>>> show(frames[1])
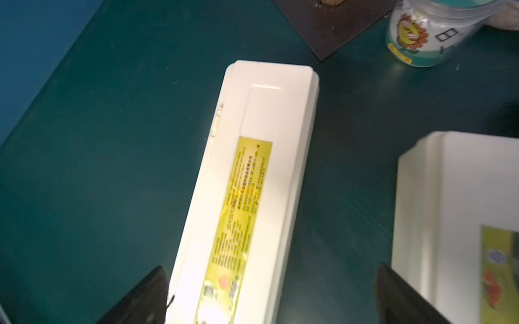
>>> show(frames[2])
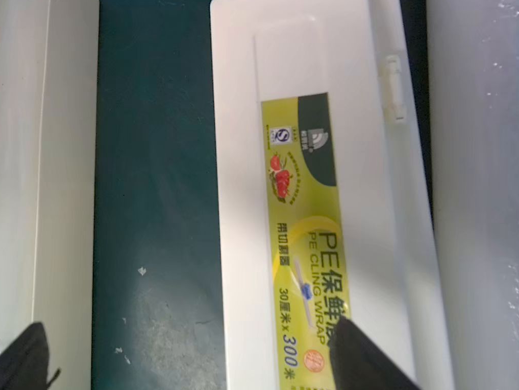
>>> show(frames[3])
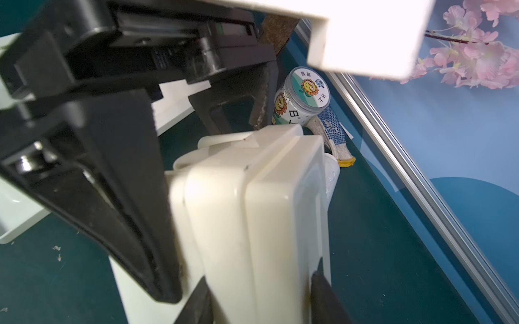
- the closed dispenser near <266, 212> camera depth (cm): 7.5
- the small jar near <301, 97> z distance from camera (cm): 38.9
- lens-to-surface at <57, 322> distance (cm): 22.9
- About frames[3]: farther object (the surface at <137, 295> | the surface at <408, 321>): surface at <408, 321>
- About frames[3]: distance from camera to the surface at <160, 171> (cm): 8.3
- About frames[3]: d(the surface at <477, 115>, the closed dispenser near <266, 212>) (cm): 48.4
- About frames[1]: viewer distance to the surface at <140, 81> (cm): 35.1
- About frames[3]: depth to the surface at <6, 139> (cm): 7.2
